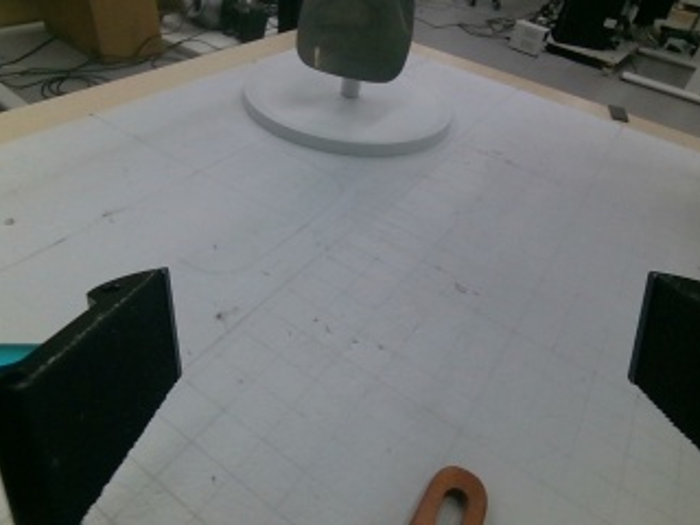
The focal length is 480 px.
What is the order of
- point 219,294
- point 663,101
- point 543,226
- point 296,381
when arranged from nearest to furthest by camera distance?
point 296,381
point 219,294
point 543,226
point 663,101

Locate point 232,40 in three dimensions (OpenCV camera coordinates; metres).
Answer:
(-0.564, -1.072, 2.290)

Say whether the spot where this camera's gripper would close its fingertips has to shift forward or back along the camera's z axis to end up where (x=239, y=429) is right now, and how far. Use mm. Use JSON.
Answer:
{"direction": "forward", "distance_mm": 100}

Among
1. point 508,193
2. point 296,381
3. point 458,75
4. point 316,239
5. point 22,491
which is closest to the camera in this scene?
point 22,491

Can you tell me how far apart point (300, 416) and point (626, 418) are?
0.547 ft

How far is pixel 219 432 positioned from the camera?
0.212 meters

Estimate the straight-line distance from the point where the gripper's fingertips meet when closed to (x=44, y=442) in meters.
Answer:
0.076

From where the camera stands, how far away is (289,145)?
40.8 centimetres

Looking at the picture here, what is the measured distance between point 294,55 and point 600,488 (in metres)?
0.510

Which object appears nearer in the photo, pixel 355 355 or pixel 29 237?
pixel 355 355

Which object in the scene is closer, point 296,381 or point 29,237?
point 296,381

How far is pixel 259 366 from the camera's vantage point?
0.239 meters

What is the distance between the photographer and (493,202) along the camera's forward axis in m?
0.380

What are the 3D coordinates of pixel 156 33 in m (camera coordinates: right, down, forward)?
(-0.852, -1.007, 2.091)

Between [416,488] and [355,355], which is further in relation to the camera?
[355,355]

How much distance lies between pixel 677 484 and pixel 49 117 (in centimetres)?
49.9

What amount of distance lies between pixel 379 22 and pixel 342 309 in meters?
0.231

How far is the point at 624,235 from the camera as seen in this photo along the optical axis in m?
0.368

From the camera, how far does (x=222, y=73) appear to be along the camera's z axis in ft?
1.663

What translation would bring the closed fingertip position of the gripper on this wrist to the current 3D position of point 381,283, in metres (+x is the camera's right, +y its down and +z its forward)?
(0.008, 0.005, 0.181)

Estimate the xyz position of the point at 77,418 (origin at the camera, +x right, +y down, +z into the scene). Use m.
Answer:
(-0.035, 0.020, 0.061)

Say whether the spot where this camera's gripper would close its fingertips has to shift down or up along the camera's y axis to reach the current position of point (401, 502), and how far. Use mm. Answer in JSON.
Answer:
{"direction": "down", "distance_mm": 93}

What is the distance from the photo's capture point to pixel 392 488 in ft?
0.660

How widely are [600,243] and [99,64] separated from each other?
2.196m

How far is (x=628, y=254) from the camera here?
34.9 centimetres

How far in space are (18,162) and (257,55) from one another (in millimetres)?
306

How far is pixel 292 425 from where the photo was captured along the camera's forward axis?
21.7cm
